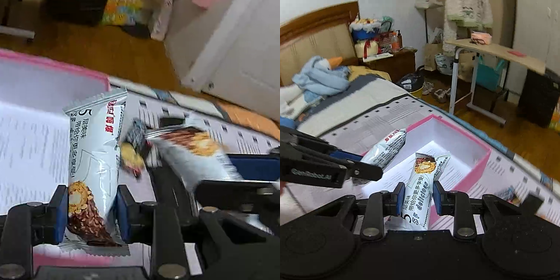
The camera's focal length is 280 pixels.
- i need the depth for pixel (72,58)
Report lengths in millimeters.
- I'd say 1327mm.
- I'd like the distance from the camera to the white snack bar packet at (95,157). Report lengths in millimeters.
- Its depth is about 140mm.
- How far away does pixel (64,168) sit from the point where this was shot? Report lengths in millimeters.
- Pixel (64,168) sits about 415mm away.
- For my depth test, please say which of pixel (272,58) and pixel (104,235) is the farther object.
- The farther one is pixel (272,58).
